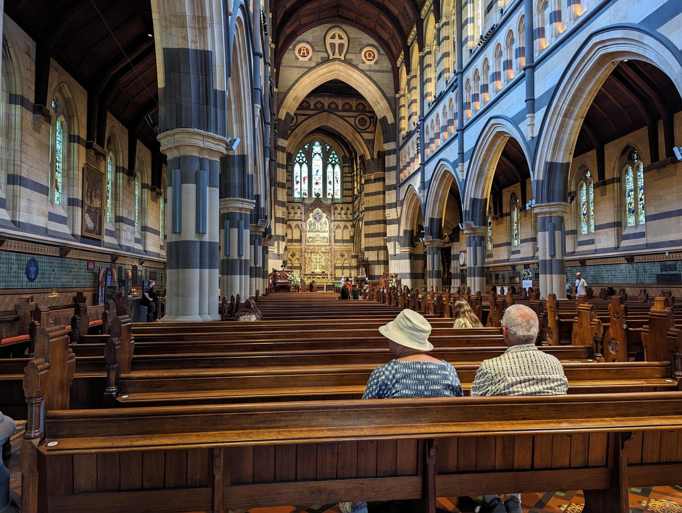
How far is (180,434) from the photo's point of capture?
235 cm

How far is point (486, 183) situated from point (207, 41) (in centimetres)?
1279

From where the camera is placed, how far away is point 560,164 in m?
12.6

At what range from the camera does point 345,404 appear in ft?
8.04

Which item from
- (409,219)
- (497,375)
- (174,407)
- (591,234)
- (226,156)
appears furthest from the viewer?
(409,219)

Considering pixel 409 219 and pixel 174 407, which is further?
pixel 409 219

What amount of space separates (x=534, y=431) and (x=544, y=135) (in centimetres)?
1204

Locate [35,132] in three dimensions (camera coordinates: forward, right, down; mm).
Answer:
(10766, -7080, -2879)

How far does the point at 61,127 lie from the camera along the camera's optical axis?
12.5m

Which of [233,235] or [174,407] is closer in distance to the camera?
[174,407]

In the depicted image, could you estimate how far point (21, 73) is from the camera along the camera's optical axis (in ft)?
33.2

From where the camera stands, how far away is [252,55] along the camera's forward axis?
575 inches

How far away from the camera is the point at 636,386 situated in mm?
3500

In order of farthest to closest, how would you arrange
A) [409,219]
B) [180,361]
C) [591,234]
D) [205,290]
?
[409,219] > [591,234] > [205,290] > [180,361]

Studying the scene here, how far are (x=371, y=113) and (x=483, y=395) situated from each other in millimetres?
33429

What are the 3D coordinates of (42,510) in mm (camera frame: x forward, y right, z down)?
(2291, -1470, 1254)

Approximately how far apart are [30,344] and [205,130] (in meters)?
4.34

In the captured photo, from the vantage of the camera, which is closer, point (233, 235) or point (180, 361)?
point (180, 361)

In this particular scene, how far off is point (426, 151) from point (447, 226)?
27.3 feet

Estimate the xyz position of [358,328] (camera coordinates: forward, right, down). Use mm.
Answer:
(6133, 232, 951)

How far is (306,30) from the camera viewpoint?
28.2 meters

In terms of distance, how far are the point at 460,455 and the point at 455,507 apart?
2.34 feet

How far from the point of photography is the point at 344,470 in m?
2.49
